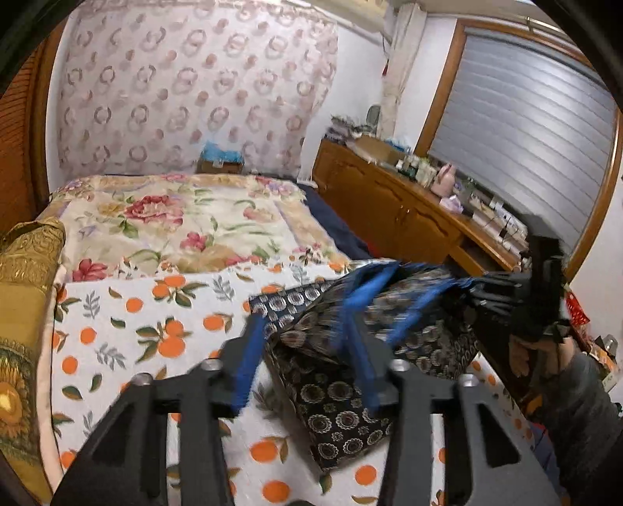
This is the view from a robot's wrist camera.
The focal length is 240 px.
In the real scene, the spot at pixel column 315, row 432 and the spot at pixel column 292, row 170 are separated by 2.1 m, point to point.
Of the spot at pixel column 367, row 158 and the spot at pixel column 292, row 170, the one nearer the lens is the spot at pixel column 367, row 158.
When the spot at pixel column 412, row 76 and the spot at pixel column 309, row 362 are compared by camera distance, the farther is the spot at pixel column 412, row 76.
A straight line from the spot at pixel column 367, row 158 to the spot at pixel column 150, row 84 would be 1.7 m long.
